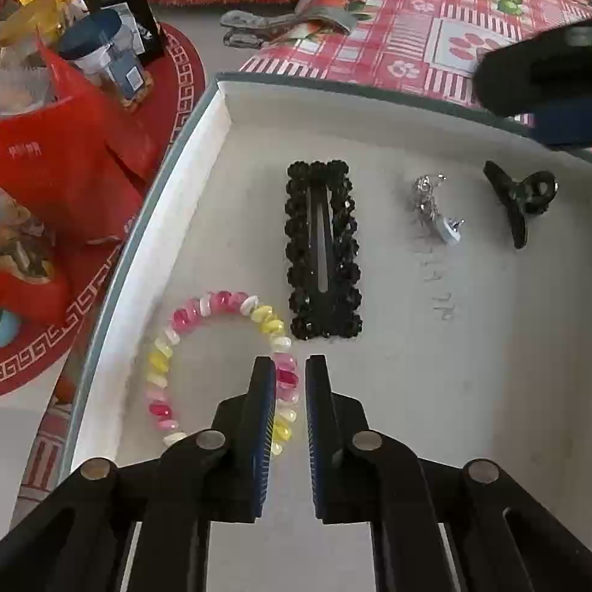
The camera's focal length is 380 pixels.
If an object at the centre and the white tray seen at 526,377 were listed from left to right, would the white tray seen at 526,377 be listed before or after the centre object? after
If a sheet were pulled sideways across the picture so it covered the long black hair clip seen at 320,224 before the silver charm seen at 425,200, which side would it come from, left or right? left
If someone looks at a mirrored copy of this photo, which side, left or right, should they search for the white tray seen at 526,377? left
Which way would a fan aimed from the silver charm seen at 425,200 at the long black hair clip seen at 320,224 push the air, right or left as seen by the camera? left
